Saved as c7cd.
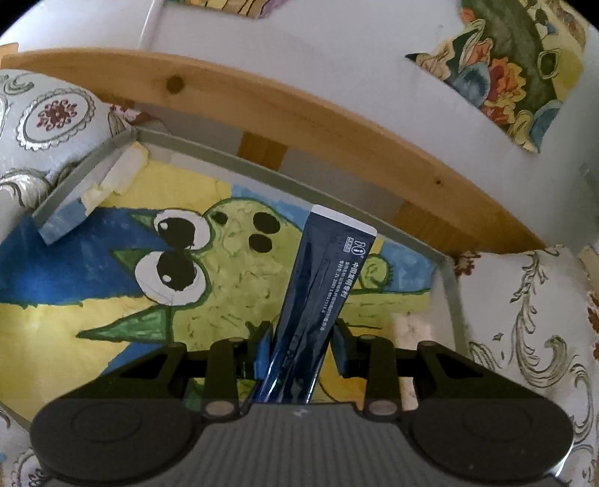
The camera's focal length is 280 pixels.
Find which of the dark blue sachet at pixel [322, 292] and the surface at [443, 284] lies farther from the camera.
The surface at [443, 284].

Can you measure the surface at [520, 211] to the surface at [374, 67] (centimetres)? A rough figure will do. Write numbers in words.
Thirty-two centimetres.

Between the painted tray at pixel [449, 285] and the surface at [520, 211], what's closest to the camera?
The painted tray at pixel [449, 285].

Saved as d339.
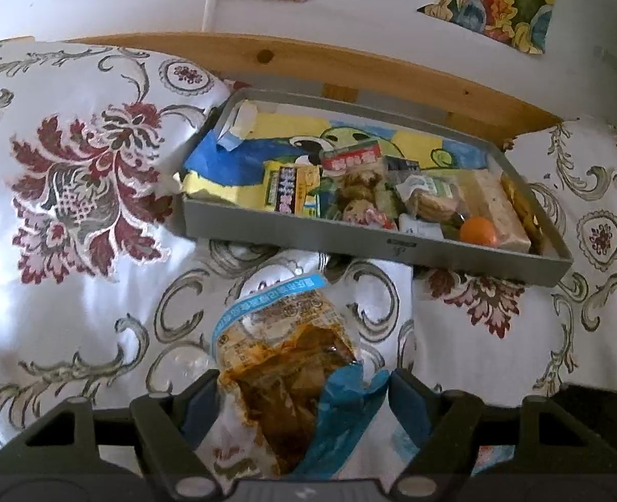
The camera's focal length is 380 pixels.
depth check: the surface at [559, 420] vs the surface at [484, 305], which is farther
The surface at [484, 305].

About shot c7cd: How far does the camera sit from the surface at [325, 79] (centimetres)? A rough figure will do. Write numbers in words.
Twenty-seven centimetres.

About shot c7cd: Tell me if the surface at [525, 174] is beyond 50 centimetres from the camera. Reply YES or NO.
NO.

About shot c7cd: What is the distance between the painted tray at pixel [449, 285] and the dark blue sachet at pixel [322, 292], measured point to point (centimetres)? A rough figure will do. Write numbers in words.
Twenty centimetres.

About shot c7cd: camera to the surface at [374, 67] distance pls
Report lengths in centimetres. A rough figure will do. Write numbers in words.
Twenty-five centimetres.

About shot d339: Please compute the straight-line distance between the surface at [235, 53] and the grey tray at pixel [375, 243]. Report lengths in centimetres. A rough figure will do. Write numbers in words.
Thirty-four centimetres.

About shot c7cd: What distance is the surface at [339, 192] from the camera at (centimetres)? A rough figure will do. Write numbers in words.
Twenty-eight centimetres.

